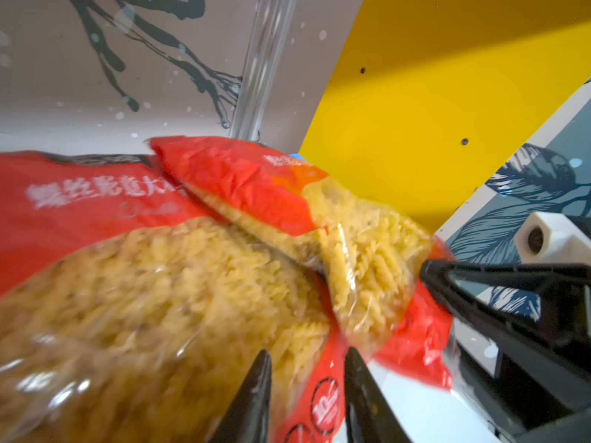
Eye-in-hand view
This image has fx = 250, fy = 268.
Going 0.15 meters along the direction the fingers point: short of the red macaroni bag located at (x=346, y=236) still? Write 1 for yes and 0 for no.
0

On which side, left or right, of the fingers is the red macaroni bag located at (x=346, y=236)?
Right.

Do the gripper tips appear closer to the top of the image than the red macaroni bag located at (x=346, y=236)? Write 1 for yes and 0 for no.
0.

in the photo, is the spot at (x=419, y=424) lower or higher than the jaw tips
Lower.

